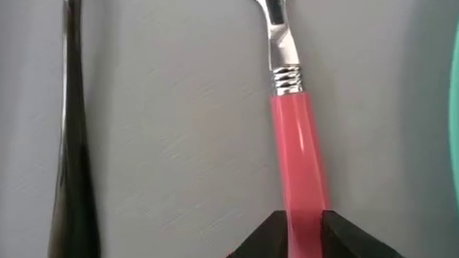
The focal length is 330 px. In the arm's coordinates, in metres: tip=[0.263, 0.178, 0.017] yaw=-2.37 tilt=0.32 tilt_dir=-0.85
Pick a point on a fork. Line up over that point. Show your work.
Fork: pixel (296, 155)
Going straight down, the gripper lands at: (304, 221)
Offset right in the picture ~ -0.003 m
Offset up in the picture ~ 0.023 m
Picture right, in the arm's axes = (cos(yaw), sin(yaw)) = (cos(-2.37), sin(-2.37)) = (-0.717, -0.697)
Picture up, in the arm's axes = (-sin(yaw), cos(yaw)) = (0.697, -0.717)
Move = offset right * picture right + offset up * picture up = -0.003 * (-0.717, -0.697) + 0.023 * (0.697, -0.717) = (0.018, -0.014) m
Goal = tip + move = (0.263, 0.178) + (0.018, -0.014) = (0.281, 0.164) m
Length of the move = sqrt(0.018**2 + (-0.014)**2) = 0.023 m
Already lined up (within 0.02 m)? 0.023 >= 0.02, so no
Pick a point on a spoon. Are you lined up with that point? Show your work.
Spoon: pixel (72, 143)
Going straight down, the gripper lands at: (304, 221)
Offset right in the picture ~ -0.085 m
Offset up in the picture ~ 0.027 m
Picture right, in the arm's axes = (cos(yaw), sin(yaw)) = (cos(-2.37), sin(-2.37)) = (-0.717, -0.697)
Picture up, in the arm's axes = (-sin(yaw), cos(yaw)) = (0.697, -0.717)
Move = offset right * picture right + offset up * picture up = -0.085 * (-0.717, -0.697) + 0.027 * (0.697, -0.717) = (0.080, 0.040) m
Goal = tip + move = (0.263, 0.178) + (0.080, 0.040) = (0.343, 0.218) m
Length of the move = sqrt(0.080**2 + 0.040**2) = 0.089 m
Lined up (within 0.02 m)? 0.089 >= 0.02, so no
